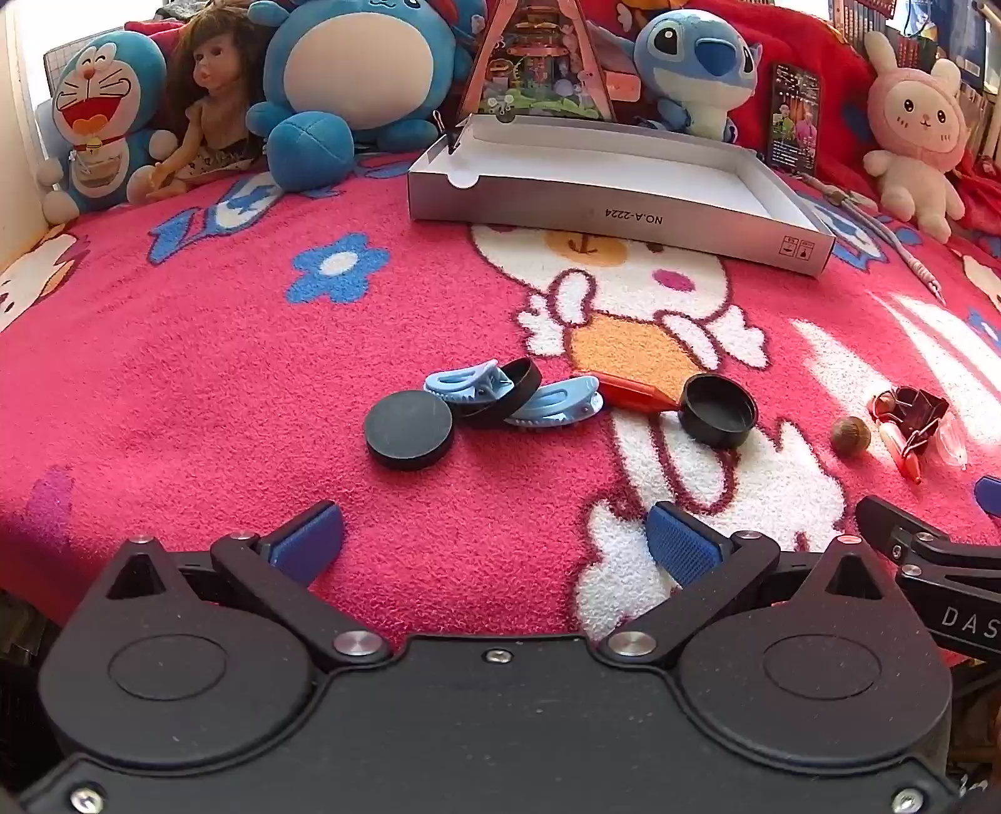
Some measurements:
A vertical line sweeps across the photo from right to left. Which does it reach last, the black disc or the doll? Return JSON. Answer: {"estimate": "the doll"}
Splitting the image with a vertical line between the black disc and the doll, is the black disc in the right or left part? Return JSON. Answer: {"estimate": "right"}
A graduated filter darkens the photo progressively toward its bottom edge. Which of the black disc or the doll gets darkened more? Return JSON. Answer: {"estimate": "the black disc"}
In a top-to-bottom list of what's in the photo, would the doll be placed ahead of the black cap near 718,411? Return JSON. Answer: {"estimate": "yes"}
